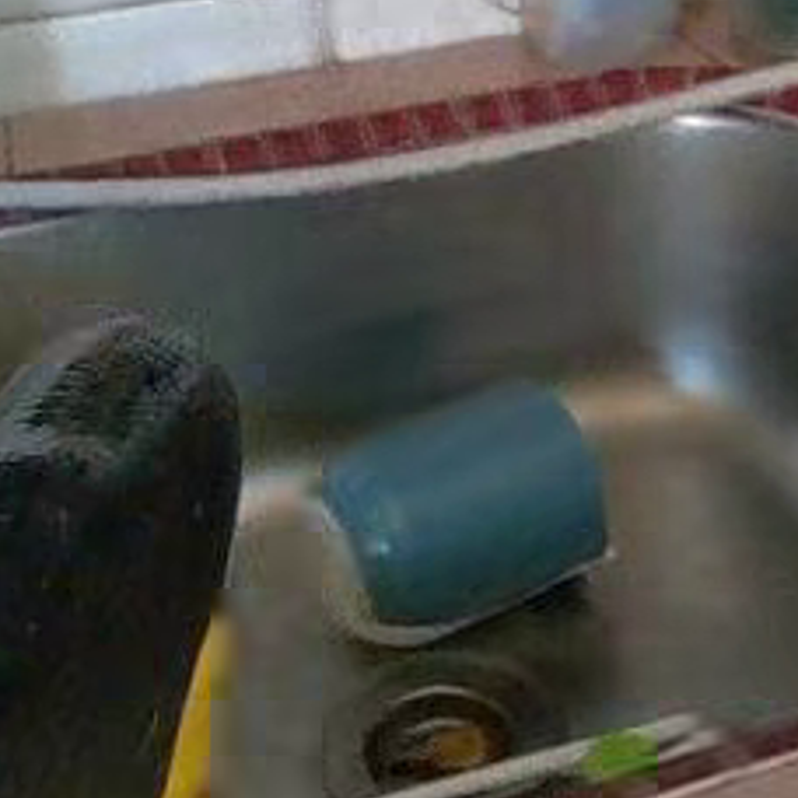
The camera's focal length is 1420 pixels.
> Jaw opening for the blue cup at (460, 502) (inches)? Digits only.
3.6
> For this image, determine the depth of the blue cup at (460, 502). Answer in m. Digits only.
0.484
